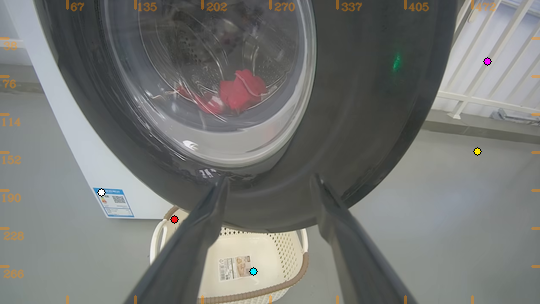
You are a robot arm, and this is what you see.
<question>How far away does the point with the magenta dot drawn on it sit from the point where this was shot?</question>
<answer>Approximately 106.7 centimeters.</answer>
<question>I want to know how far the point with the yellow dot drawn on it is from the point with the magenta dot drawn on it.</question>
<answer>Approximately 49.1 centimeters.</answer>
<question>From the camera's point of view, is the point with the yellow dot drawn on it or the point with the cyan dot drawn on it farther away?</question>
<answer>The point with the yellow dot drawn on it.</answer>
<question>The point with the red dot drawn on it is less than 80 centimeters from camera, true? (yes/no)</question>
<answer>Yes.</answer>
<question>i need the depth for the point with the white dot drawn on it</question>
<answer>Approximately 49.1 centimeters.</answer>
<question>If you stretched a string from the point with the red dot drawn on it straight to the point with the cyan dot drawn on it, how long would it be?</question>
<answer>Approximately 22.2 centimeters.</answer>
